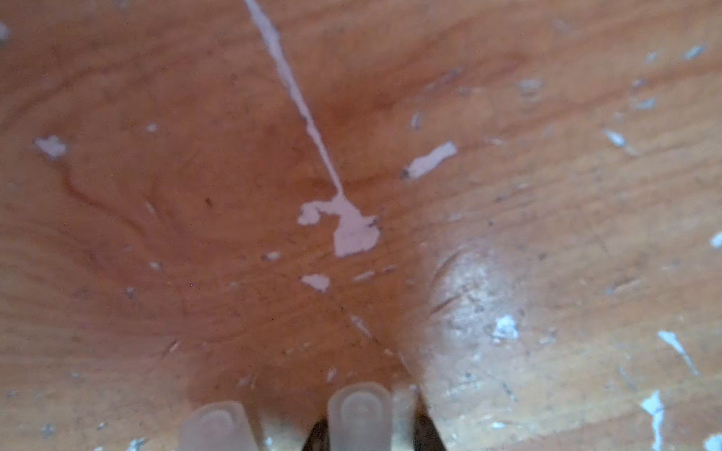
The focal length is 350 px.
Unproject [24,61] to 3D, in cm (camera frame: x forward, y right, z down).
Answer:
(6.3, -5.8, -2.6)

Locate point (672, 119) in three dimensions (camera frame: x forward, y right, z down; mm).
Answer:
(69, 61, -19)

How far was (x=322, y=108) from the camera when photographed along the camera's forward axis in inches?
2.61

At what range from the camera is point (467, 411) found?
0.304 feet

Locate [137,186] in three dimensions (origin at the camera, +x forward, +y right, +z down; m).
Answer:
(0.070, -0.044, -0.007)

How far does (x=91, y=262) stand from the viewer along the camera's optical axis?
7.6 centimetres

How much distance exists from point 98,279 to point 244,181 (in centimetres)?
3.9

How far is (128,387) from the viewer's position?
0.087 m

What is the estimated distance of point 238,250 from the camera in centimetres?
7.5

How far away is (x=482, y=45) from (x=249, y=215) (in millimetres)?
53

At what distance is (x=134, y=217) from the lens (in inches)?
2.85

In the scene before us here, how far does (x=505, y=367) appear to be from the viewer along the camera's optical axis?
0.088m

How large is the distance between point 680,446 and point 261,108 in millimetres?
142

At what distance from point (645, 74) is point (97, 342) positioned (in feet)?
0.417

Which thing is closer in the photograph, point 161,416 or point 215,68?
point 215,68

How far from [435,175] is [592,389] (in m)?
0.071

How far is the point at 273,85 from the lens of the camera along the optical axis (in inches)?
2.55

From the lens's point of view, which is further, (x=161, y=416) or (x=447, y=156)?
(x=161, y=416)

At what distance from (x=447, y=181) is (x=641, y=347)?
0.220 ft

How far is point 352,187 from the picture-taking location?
0.235 ft
